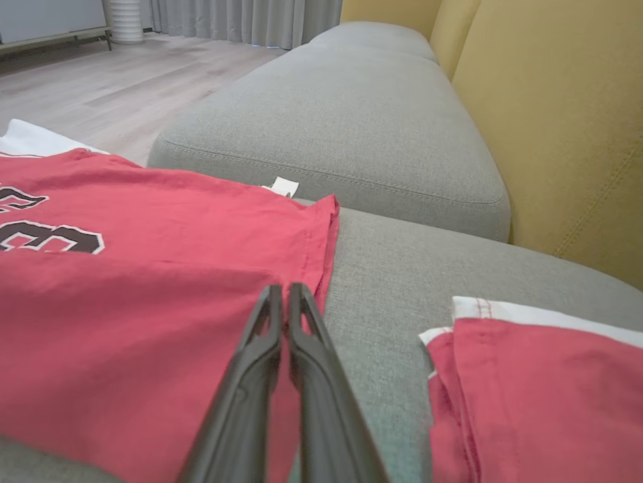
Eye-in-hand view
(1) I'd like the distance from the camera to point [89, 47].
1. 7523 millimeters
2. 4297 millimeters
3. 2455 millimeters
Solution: 3.
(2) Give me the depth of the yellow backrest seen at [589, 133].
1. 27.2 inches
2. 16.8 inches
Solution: 2.
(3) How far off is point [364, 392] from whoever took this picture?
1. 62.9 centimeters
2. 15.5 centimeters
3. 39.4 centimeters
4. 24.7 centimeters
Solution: 2.
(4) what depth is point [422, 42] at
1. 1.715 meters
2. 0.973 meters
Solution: 1.
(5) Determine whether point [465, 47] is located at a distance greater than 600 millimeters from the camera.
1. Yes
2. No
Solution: 1.
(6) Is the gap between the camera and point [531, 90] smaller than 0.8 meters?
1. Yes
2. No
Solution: 1.
